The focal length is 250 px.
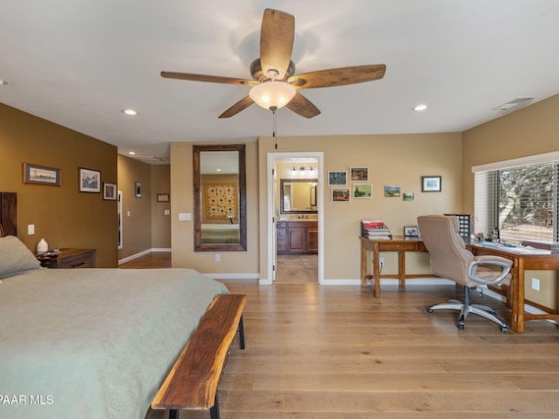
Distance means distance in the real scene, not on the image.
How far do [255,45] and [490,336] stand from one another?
324 cm

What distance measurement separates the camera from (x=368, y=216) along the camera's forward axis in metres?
4.04

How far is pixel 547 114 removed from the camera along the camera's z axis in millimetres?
2731

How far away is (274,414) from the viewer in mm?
1524

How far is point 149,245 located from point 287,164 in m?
4.24

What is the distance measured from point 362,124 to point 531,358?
9.45 feet

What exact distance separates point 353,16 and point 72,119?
3421 millimetres

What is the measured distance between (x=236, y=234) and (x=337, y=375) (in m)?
2.84

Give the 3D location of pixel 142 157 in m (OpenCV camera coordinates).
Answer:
(-3.14, -1.19, 5.66)

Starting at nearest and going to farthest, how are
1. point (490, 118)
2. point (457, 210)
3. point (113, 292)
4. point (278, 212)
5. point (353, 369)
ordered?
point (113, 292) → point (353, 369) → point (490, 118) → point (457, 210) → point (278, 212)

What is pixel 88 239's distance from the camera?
3.81 m

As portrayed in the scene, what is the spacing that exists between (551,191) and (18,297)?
185 inches

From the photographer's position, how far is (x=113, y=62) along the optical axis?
184 cm

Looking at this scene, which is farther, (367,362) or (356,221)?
(356,221)

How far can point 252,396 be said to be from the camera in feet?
5.44

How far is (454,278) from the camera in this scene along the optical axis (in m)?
2.82

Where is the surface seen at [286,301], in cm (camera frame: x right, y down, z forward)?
(8, 121, 332)

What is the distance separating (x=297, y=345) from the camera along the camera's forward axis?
2.26 metres

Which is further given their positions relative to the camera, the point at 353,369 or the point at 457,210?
the point at 457,210

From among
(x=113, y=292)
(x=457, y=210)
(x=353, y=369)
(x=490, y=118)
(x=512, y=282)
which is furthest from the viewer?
(x=457, y=210)

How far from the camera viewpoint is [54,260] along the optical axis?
2649 mm

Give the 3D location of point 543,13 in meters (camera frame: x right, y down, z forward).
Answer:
(1.51, -1.13, 1.51)

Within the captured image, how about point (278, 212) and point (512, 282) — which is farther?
point (278, 212)
